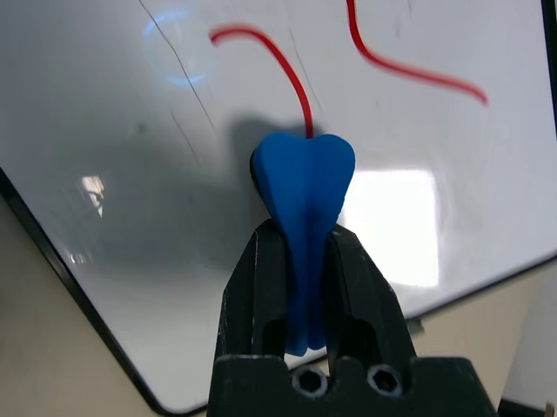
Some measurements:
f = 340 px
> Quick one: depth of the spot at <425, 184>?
Approximately 0.136 m
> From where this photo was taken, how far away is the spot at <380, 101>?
Approximately 0.125 m
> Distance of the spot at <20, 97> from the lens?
Approximately 0.109 m
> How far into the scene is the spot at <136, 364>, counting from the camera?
Approximately 0.138 m
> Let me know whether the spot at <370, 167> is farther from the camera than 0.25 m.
No
